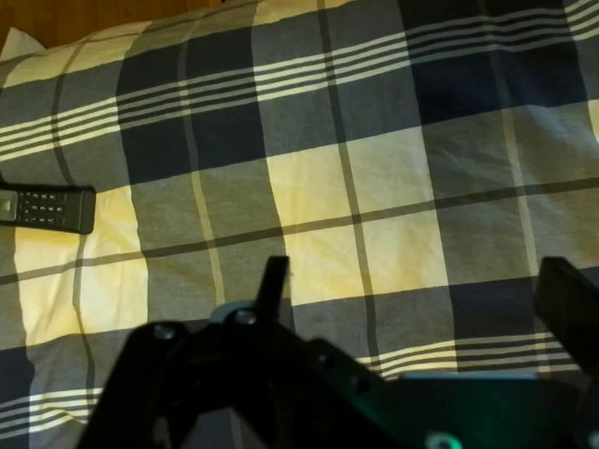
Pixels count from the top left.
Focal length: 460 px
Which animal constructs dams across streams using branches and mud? The beaver
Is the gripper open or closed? It is open.
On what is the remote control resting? On a plaid cloth
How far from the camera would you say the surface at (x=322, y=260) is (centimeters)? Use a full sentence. The distance from the camera to the surface at (x=322, y=260) comes out to 46.5 cm.
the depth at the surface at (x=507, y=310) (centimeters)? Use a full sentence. The surface at (x=507, y=310) appears at a camera distance of 42.0 cm.
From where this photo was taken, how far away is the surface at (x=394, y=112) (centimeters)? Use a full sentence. Seen from the camera, the surface at (x=394, y=112) lies at a depth of 44.6 cm.
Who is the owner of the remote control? The photo does not reveal who owns the remote control.
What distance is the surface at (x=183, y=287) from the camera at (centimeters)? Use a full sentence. Looking through the camera, the surface at (x=183, y=287) is about 49.5 cm away.
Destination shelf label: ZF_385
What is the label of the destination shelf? ZF_385
